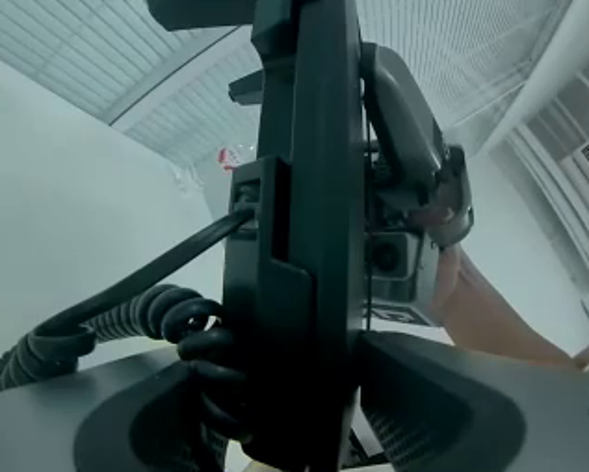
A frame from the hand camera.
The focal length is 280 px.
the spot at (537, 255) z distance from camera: 2155 mm
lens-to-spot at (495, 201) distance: 2269 mm
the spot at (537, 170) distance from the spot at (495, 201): 478 mm
